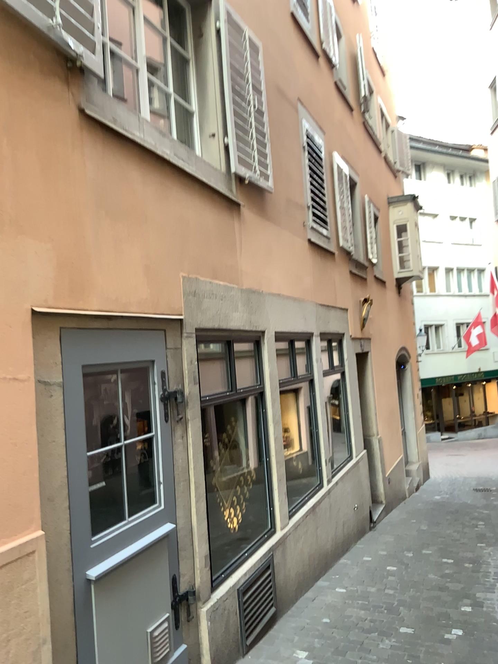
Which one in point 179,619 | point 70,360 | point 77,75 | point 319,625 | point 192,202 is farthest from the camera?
point 319,625

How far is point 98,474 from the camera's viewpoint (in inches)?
106

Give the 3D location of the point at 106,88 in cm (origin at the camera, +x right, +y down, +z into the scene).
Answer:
(-73, -123, 281)

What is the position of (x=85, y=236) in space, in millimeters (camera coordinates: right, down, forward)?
(-770, -440, 2596)

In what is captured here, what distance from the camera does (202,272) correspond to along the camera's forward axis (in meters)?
3.70

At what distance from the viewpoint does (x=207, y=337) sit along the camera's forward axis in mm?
3820

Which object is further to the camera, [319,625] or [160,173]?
[319,625]

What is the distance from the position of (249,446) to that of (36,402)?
2.41 metres

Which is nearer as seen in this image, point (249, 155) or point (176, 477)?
point (176, 477)

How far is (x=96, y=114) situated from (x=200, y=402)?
191cm

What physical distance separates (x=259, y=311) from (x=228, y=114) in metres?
1.57

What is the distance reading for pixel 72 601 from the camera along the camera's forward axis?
234cm

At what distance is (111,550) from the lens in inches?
103

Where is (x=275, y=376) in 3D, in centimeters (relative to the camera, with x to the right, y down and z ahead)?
(22, 40, 482)

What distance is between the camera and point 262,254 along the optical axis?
4.72 m

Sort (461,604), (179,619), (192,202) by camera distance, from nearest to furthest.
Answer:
(179,619) < (192,202) < (461,604)

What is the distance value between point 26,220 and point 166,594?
208 cm

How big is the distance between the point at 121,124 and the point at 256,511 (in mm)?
3033

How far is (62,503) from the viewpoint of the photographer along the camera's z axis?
2336mm

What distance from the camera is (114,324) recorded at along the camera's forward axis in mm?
2758

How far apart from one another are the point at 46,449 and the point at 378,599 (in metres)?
3.44

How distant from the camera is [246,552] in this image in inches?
160
